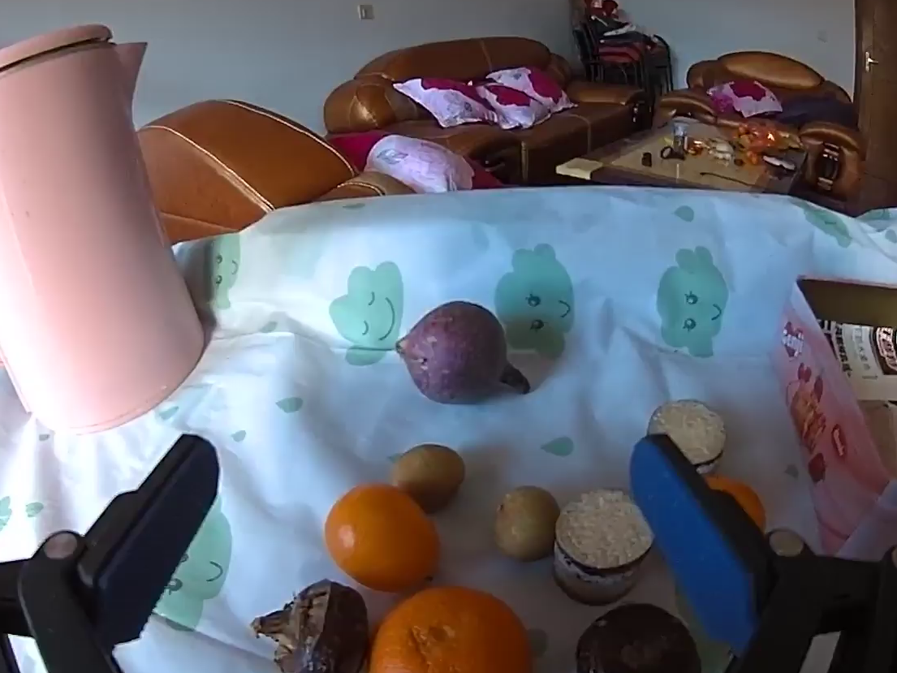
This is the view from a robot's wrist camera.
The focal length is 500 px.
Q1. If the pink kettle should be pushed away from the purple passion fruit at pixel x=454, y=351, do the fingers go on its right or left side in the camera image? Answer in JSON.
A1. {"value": "right"}

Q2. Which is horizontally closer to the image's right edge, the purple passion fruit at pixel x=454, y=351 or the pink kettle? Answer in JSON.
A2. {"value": "the purple passion fruit"}

